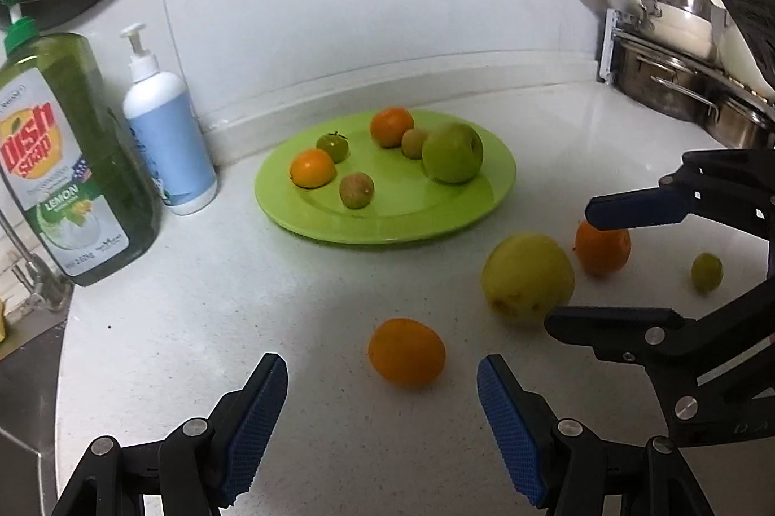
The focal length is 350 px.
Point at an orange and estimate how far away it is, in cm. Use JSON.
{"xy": [407, 353], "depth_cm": 14.9}
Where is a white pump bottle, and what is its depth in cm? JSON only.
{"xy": [169, 136], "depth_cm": 23.6}
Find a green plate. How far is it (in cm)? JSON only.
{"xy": [386, 220], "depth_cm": 23.7}
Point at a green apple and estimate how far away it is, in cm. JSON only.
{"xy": [452, 153], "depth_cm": 24.5}
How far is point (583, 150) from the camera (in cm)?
32.1
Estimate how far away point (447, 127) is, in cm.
24.7
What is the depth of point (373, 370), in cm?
17.3
